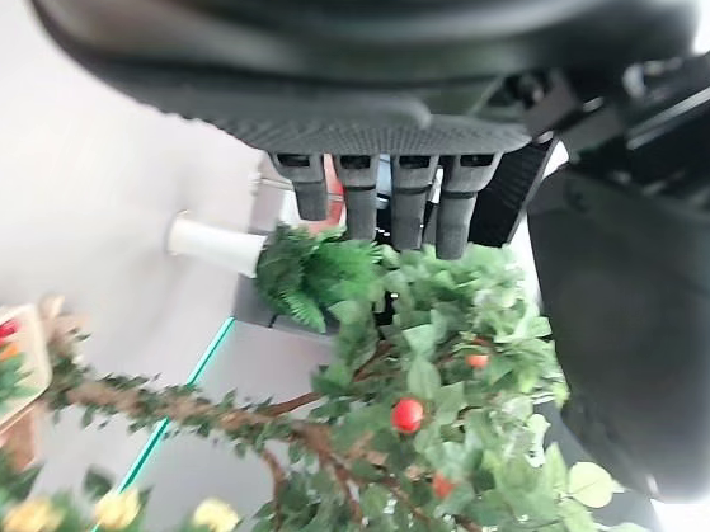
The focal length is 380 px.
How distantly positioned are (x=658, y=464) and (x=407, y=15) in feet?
0.296

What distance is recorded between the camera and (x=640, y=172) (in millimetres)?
55

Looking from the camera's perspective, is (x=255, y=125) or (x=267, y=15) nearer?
(x=267, y=15)

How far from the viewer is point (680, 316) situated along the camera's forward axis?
0.057 meters

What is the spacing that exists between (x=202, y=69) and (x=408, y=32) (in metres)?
0.028

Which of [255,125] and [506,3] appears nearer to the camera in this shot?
[506,3]

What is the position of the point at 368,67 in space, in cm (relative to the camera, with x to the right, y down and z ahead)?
(0.2, -2.7, 5.3)

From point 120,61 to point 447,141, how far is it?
52 millimetres

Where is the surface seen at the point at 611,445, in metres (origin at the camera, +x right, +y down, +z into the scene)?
(0.056, 0.039, 0.081)

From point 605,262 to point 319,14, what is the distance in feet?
0.192

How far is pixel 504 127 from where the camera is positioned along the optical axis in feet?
0.209

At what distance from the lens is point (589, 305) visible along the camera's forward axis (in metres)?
0.073

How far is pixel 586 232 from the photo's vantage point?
6.6cm

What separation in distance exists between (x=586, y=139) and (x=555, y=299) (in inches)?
1.45

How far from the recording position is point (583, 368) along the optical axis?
82mm

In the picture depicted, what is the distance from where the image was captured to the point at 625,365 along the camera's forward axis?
7.0 cm

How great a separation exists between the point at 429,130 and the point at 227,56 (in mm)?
33

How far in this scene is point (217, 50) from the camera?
0.170 ft

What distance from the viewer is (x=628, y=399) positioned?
72 mm

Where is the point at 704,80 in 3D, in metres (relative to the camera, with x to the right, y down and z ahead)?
(0.047, -0.025, 0.050)
